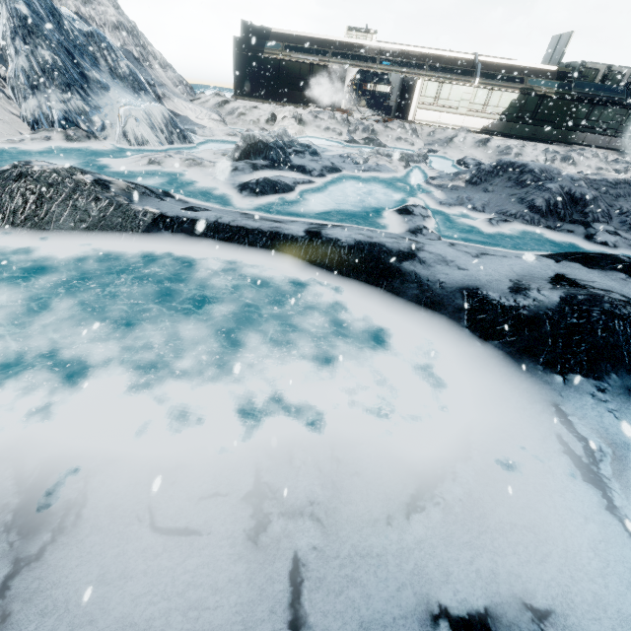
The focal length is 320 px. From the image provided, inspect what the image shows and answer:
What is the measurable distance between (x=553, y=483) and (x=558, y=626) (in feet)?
4.72

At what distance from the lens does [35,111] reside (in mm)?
13117

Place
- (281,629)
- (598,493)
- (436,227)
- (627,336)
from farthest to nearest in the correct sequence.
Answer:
(436,227) > (627,336) > (598,493) > (281,629)

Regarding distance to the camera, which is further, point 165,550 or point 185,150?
point 185,150

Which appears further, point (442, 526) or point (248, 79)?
point (248, 79)

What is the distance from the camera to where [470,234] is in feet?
33.4

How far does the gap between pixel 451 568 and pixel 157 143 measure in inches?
655

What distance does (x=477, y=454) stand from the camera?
3871 mm

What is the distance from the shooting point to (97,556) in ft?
8.72

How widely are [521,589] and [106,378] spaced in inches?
203

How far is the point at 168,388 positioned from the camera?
429cm

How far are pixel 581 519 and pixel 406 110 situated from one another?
27.9 m

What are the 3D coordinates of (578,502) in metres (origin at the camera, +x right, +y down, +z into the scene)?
(2.88, 2.05, 3.46)

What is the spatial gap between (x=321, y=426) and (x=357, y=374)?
3.73ft

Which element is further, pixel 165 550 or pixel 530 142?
pixel 530 142

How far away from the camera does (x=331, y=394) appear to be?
4.46 m

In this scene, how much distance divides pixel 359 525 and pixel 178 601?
161 centimetres

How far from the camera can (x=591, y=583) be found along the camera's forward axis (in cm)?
288

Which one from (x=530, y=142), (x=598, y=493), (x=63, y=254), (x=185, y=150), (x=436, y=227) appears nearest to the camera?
(x=598, y=493)

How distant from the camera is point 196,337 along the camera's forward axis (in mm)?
5145

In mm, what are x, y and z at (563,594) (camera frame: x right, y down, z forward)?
(2187, 2457, 2783)

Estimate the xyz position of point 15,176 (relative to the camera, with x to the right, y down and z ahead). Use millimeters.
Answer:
(-6776, -3127, 7121)

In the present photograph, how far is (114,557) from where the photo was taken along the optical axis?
2668 millimetres
